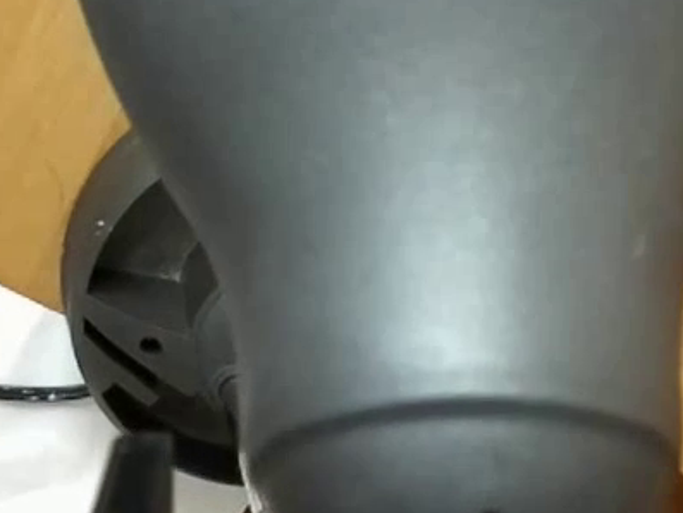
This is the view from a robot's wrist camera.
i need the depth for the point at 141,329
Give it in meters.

0.489

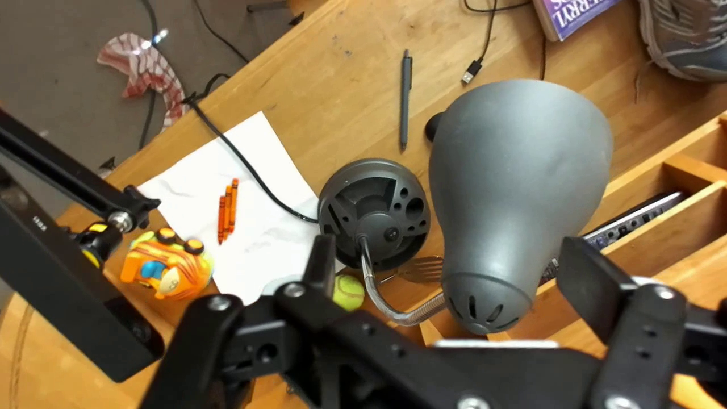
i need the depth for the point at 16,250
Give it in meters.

0.254

